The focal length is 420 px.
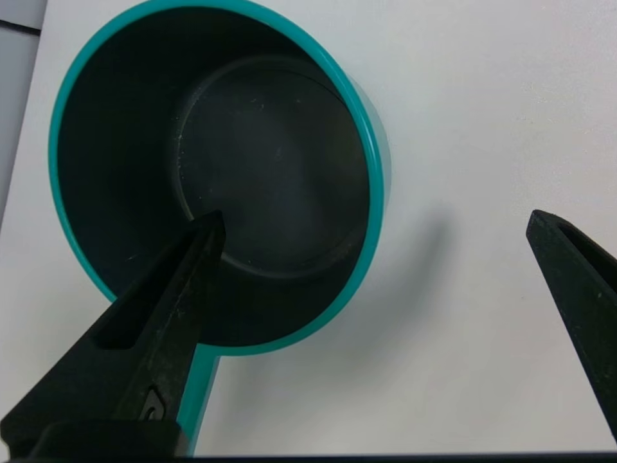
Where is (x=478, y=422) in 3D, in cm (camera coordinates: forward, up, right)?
(19.5, -9.3, 8.3)

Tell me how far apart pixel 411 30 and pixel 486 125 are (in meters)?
0.049

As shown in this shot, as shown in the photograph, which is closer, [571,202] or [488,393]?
[571,202]

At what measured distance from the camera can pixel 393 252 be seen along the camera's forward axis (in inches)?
7.45

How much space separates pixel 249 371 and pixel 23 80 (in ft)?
0.632

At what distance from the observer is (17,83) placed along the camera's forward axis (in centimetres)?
22.5

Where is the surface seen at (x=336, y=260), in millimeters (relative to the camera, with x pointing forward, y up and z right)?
(190, -13, 13)

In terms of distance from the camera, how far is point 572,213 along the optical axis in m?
0.162

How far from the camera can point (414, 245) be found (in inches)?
7.30

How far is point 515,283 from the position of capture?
0.574 ft

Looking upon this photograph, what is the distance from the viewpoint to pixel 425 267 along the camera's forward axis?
0.186 metres

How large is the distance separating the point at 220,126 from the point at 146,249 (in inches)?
2.60

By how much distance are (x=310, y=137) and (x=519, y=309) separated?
12.1cm

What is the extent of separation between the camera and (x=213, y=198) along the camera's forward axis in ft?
0.679

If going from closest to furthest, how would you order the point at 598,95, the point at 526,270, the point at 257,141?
the point at 598,95 < the point at 526,270 < the point at 257,141

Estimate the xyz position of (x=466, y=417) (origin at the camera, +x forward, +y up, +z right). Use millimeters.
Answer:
(196, -92, 78)

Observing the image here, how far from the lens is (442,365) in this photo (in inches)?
7.63

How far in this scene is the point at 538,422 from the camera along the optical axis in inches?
7.30

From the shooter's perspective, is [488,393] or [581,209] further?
[488,393]

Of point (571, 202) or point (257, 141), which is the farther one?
point (257, 141)

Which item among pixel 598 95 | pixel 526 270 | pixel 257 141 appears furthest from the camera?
pixel 257 141

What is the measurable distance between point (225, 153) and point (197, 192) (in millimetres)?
24

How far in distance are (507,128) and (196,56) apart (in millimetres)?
129
